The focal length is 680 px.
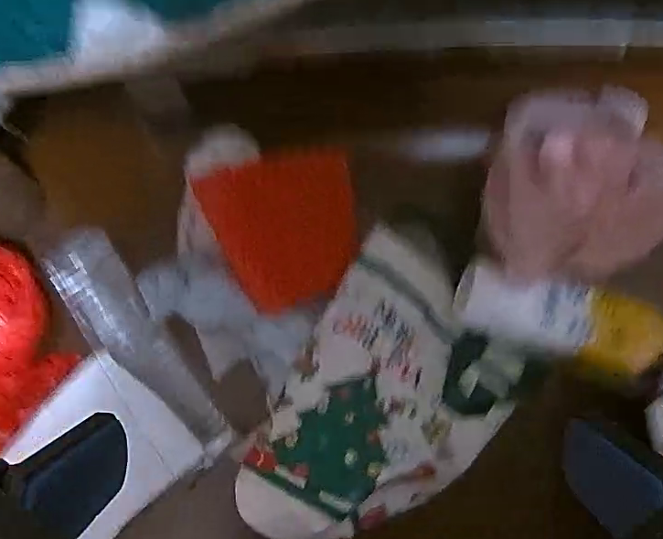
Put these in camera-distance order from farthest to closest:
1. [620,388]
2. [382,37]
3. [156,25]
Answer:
1. [620,388]
2. [382,37]
3. [156,25]

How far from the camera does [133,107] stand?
41.7 centimetres

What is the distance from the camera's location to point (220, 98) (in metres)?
0.416

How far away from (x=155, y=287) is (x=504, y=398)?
206mm

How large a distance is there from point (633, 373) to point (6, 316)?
1.192ft

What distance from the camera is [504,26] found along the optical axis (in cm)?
31.6

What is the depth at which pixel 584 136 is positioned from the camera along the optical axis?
35.1 centimetres

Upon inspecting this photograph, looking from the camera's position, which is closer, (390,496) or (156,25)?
(156,25)

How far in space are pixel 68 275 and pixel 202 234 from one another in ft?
0.282

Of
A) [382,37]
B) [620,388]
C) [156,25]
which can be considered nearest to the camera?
[156,25]

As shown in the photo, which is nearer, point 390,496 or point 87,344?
point 390,496

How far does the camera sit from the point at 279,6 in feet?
0.724

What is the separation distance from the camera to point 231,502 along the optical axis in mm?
393

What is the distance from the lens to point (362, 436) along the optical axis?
333 mm

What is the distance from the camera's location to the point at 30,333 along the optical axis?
1.248 ft

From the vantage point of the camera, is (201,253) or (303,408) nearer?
(303,408)

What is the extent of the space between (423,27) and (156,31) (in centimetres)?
15.8

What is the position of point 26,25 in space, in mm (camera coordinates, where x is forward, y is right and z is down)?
(182, -92, -73)

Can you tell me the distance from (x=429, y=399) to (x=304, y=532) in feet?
0.313

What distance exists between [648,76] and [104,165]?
1.213 ft

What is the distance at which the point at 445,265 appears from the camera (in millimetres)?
395

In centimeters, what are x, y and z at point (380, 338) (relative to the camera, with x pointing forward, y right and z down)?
(35.3, 2.5, 3.5)

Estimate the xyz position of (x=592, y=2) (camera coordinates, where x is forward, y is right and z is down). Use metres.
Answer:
(0.311, 0.132, -0.135)
